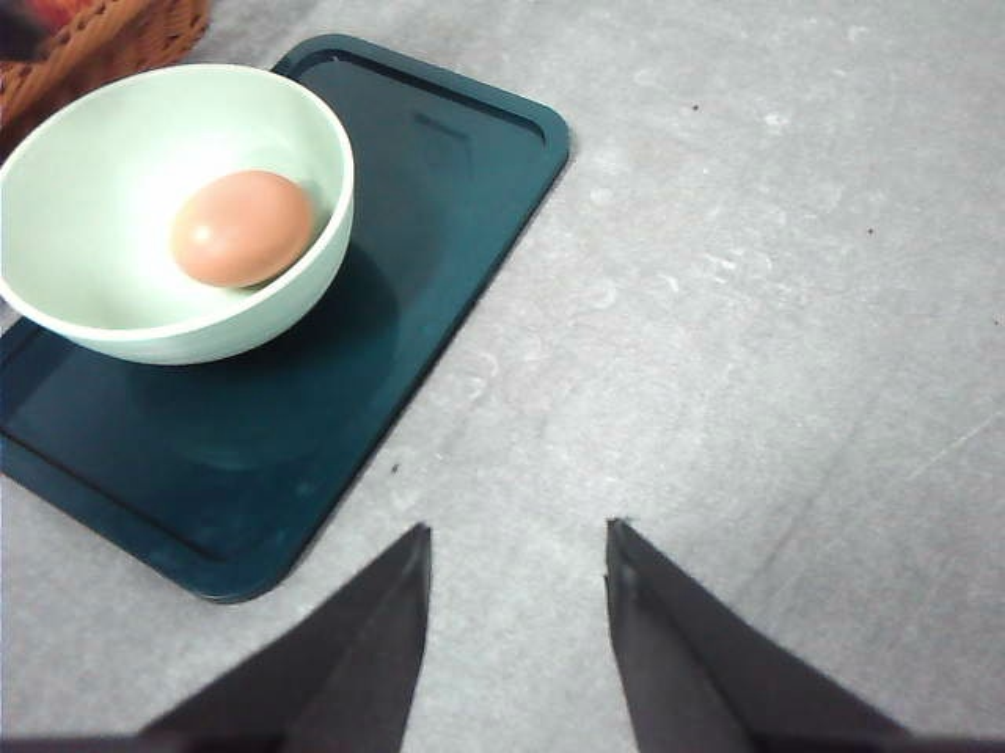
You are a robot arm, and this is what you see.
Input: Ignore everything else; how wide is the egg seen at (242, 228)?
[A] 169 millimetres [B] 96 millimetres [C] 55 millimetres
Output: [C]
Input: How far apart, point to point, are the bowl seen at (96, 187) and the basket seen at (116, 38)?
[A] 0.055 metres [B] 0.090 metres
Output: [B]
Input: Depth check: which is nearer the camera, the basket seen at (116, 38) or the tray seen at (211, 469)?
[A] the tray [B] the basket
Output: [A]
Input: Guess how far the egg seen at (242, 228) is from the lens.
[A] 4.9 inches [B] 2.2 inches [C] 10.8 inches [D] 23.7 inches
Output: [C]
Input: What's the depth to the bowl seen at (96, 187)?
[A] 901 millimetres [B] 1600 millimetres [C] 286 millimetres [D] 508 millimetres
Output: [C]
